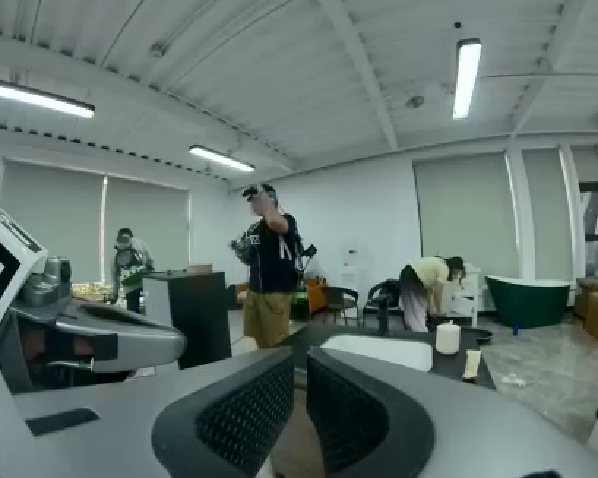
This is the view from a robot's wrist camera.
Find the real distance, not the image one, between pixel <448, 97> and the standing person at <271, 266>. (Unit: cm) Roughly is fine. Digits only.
282
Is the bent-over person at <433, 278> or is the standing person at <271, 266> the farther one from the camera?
bent-over person
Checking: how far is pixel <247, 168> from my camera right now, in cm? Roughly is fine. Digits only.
341
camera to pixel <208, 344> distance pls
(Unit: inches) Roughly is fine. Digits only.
44
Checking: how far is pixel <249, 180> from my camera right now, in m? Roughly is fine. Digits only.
4.86
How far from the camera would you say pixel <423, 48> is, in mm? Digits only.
1467
